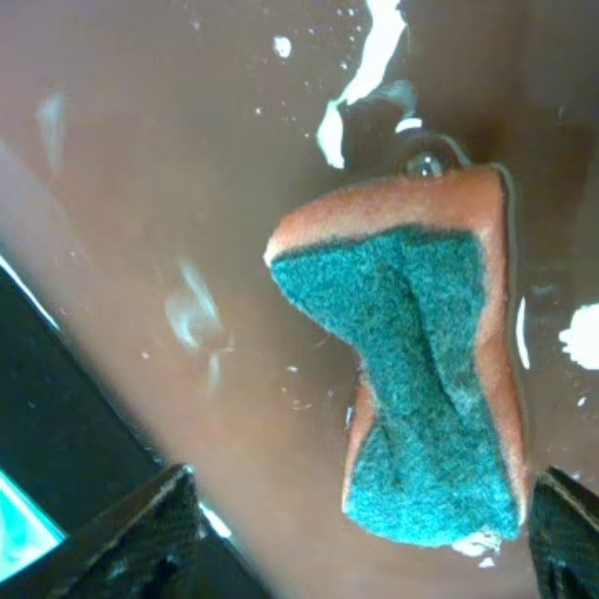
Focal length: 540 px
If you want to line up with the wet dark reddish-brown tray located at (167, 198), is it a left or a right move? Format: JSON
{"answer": "left"}
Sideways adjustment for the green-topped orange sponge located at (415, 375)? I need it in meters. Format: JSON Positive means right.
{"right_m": 0.011}
